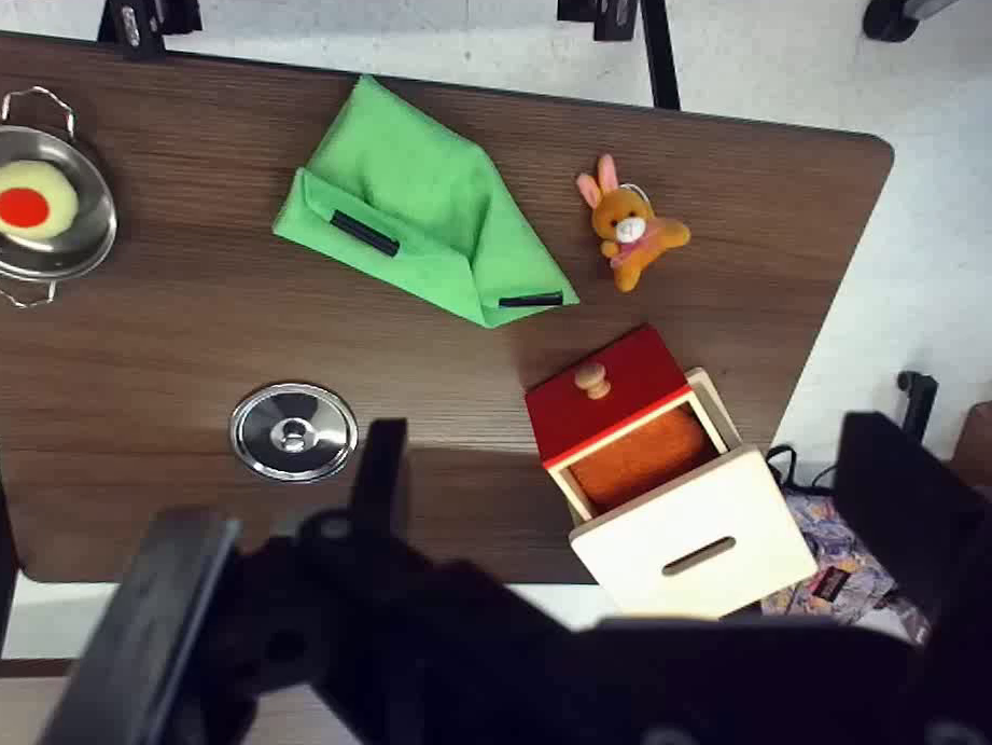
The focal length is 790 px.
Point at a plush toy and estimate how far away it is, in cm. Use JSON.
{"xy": [634, 231], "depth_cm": 50.1}
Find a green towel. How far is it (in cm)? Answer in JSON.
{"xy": [394, 171], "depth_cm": 49.7}
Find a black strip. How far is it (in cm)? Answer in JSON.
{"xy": [343, 220], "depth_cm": 48.5}
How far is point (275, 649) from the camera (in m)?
0.112
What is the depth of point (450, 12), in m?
1.067
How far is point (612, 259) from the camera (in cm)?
51.5
